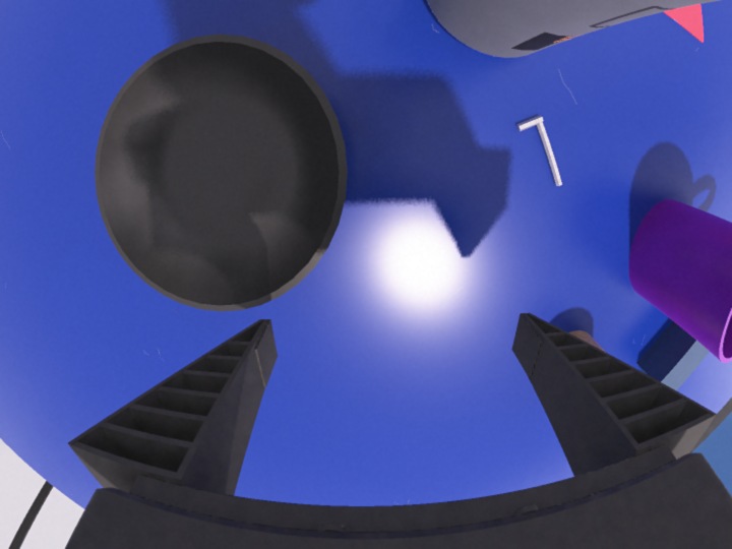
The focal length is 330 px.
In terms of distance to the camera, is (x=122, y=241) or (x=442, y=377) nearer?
(x=122, y=241)

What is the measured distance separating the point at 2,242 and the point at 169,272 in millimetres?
189

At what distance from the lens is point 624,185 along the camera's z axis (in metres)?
0.144

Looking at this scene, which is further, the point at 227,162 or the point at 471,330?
the point at 471,330

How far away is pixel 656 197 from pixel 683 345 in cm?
12.0

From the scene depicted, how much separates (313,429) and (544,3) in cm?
24.5

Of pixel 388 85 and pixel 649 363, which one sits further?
pixel 649 363

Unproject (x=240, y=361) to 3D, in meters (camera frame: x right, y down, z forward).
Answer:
(-0.036, 0.025, 0.090)

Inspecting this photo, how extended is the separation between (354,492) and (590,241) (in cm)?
26.1

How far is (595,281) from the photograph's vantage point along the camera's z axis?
0.549 ft

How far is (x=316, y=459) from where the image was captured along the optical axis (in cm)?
22.1

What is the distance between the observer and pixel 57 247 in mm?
149

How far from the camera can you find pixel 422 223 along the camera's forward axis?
15.2 cm

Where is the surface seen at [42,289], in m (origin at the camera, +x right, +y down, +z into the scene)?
(-0.235, 0.011, 0.160)

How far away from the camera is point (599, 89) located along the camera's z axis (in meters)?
0.123

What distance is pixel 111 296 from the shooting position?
6.43 inches

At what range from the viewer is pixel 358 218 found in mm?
150
